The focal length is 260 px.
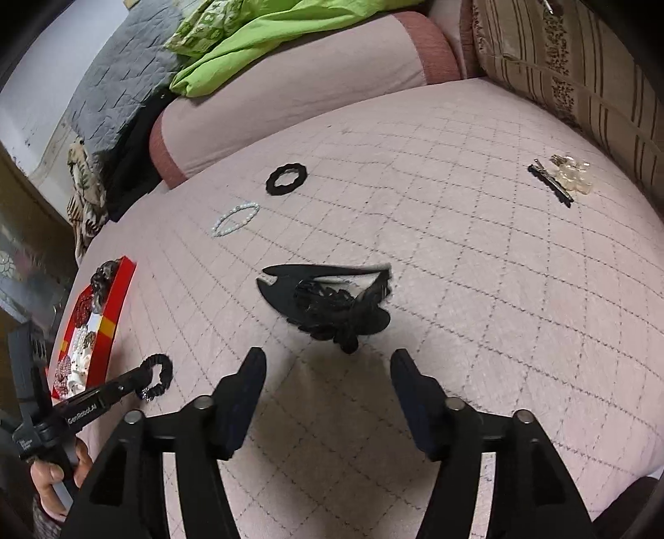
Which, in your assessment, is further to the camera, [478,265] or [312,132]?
[312,132]

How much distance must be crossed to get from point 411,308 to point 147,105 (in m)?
0.854

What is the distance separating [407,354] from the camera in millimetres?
106

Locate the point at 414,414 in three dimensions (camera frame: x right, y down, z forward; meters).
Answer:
(0.030, 0.044, 0.078)

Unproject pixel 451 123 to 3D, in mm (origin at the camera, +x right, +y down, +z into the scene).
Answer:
(167, -221, 263)

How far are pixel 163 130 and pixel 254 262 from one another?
553 mm

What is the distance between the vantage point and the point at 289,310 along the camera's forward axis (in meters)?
0.197

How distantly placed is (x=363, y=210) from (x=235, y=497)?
10.39 inches

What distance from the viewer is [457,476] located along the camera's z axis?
0.044 metres

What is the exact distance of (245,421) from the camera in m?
0.077

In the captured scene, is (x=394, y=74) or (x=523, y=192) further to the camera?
(x=394, y=74)

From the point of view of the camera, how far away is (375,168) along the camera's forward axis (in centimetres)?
25.8

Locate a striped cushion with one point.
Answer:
[581, 74]

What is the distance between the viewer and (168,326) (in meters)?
0.247

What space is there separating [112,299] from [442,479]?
45.0 cm

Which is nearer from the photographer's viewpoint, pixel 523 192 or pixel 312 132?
pixel 523 192

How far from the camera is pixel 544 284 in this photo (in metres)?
0.130

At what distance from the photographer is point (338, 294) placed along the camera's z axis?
189 millimetres
